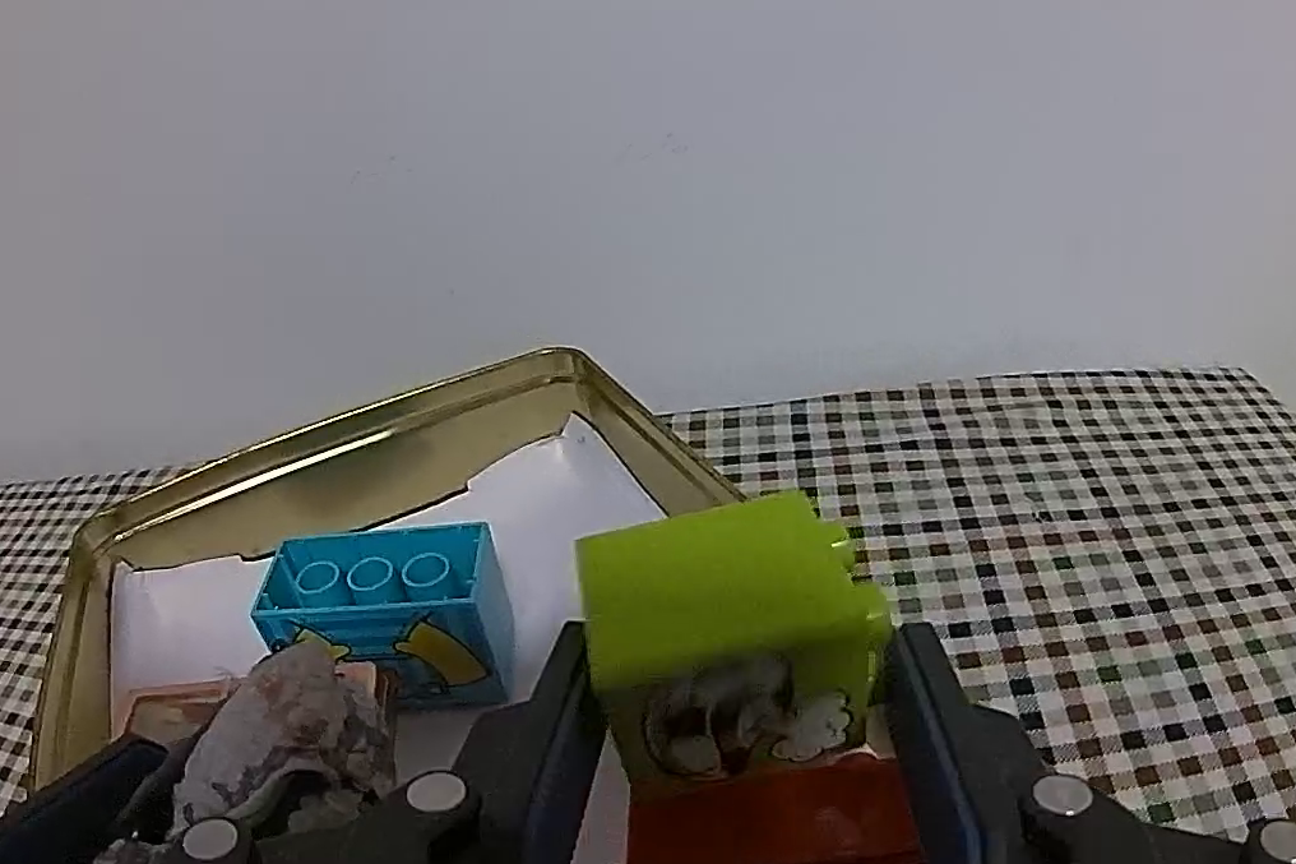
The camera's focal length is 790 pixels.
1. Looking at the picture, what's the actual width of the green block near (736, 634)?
roughly 4.1 centimeters
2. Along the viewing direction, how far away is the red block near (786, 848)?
roughly 10.9 centimeters
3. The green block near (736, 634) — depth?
roughly 10.3 centimeters
